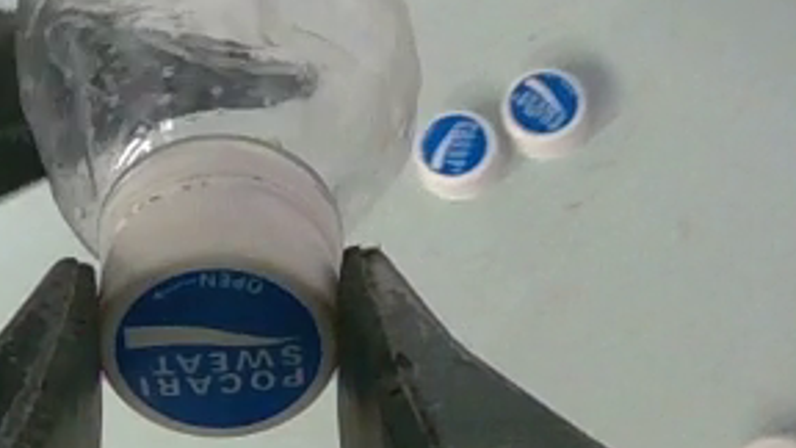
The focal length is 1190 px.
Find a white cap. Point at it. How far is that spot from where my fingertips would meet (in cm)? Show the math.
Where the fingertips would meet: at (222, 274), depth: about 14.9 cm
White cap: at (222, 214), depth: about 13.9 cm
Forward = object depth - fingertip depth = 13.9 - 14.9 = -1.0 cm
Right of the fingertips: about 0.0 cm
Down from the fingertips: about -0.8 cm
Distance = sqrt(forward^2 + right^2 + down^2) = sqrt((-1.0)^2 + 0.0^2 + (-0.8)^2) = 1.3 cm
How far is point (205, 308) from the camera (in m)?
0.135
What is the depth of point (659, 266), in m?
0.399
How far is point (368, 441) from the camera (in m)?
0.087
